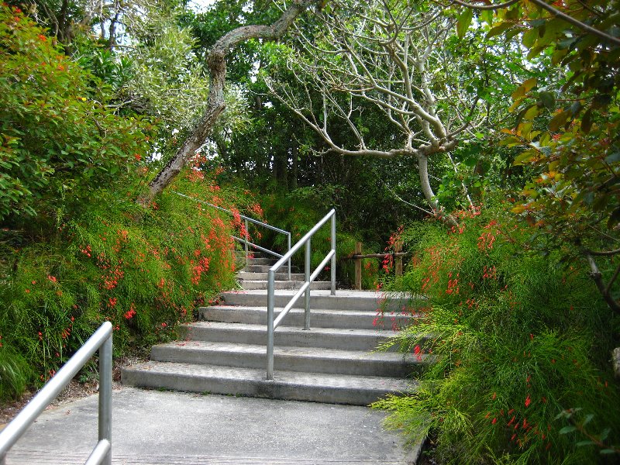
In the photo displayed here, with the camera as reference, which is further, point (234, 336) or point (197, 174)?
point (197, 174)

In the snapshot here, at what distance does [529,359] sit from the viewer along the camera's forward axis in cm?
294

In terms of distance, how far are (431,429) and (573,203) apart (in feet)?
6.09

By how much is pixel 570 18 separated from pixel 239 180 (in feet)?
30.4

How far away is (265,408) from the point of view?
4004 millimetres

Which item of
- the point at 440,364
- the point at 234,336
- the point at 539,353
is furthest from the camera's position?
the point at 234,336

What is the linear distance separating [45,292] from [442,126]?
4478 millimetres

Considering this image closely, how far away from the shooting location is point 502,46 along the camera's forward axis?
19.0 feet

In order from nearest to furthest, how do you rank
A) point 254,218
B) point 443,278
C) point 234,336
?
point 443,278 → point 234,336 → point 254,218

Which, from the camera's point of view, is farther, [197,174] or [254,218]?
[254,218]

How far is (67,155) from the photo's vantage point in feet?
14.4

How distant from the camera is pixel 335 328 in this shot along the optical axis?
5.34m

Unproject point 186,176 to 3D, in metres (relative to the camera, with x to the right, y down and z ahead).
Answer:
(-1.61, -0.73, 7.21)

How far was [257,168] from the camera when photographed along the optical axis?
11.1 metres

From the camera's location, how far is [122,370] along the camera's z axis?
4.70 meters

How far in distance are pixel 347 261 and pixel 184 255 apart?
4.37m

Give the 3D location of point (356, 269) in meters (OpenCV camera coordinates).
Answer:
(0.74, 0.58, 8.74)

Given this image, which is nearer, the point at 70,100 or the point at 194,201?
the point at 70,100

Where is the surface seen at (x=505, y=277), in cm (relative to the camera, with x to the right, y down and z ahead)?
(139, 32, 395)

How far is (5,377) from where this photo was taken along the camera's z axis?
3717 millimetres

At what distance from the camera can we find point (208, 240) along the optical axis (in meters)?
6.17

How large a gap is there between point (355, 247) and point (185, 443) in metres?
6.39

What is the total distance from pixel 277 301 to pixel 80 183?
242 cm
